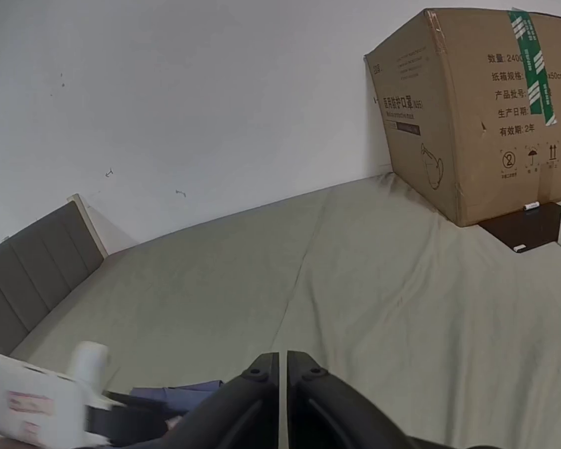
**Question:** The point at (295,35) nearer to the lens than the point at (499,150)? (yes/no)
**Answer:** no

**Question:** checking depth order, the point at (526,170) or the point at (61,95) nearer the camera?
**Answer:** point at (526,170)

**Question:** Determine the distance from the point at (526,170) to the point at (323,115). (in inches)
**Answer:** 30.4

**Question:** Tell me the distance from the camera to the point at (139,87). (in inches)
**Answer:** 41.8

